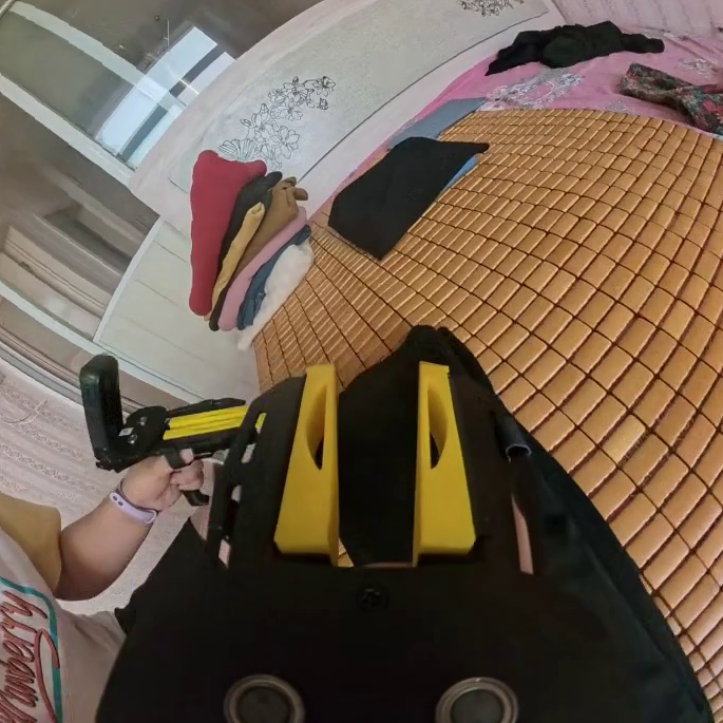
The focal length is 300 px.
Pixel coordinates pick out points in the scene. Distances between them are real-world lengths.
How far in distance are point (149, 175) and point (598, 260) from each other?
1117 millimetres

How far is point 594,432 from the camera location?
0.190m

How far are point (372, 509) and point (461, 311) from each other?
0.787 ft

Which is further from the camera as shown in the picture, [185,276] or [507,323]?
[185,276]

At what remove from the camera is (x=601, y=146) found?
28.6 centimetres

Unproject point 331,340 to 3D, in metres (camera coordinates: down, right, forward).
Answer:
(-0.034, -0.048, 0.475)

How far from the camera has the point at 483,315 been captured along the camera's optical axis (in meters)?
0.311

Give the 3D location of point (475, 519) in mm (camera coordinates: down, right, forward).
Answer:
(37, 26, 60)

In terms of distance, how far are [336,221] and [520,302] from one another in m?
0.465

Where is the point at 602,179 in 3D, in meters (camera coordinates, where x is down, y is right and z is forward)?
(-0.243, 0.316, 0.269)

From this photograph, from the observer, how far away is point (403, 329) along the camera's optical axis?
0.379 metres

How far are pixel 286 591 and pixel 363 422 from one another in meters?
0.288

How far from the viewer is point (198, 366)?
1.258m

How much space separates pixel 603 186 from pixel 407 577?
459 mm

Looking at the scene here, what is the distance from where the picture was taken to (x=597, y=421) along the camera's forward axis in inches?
7.53

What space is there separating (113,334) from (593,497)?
4.868 feet

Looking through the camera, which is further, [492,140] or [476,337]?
[492,140]

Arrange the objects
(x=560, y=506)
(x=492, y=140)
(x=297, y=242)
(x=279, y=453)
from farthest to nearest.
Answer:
(x=297, y=242) → (x=492, y=140) → (x=560, y=506) → (x=279, y=453)

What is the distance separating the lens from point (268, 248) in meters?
0.591

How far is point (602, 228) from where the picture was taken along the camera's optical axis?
9.81 inches

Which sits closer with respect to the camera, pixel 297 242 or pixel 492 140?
pixel 492 140

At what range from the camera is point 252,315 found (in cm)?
68.7

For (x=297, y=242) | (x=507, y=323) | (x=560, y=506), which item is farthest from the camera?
(x=297, y=242)
